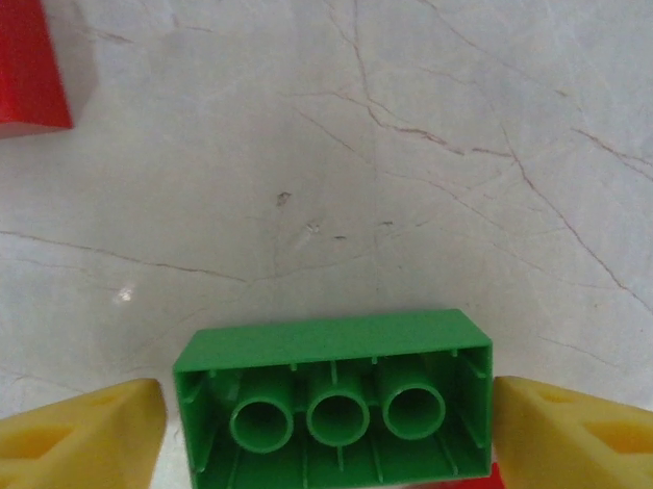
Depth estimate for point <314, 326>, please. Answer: 0.095 meters.
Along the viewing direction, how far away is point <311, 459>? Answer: 0.090 meters.
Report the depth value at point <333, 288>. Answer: 0.101 meters.
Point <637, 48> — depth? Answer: 0.093 meters.
